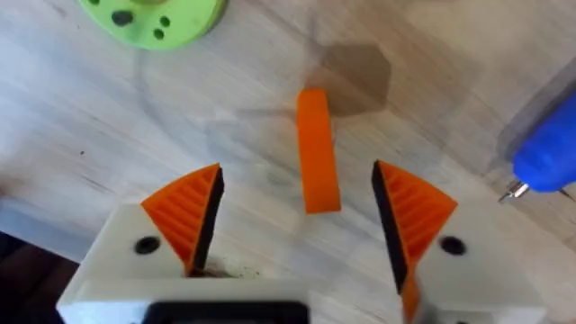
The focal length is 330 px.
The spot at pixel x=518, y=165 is 25 millimeters above the table.
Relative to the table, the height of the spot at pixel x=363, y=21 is 0 millimeters.
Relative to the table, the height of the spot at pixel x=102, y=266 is 165 millimeters.
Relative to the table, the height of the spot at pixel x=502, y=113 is 0 millimeters.
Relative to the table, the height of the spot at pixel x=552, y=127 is 24 millimeters.
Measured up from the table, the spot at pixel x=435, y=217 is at 140 millimeters.
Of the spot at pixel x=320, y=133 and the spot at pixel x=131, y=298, the spot at pixel x=131, y=298 is higher.
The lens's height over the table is 224 millimeters.
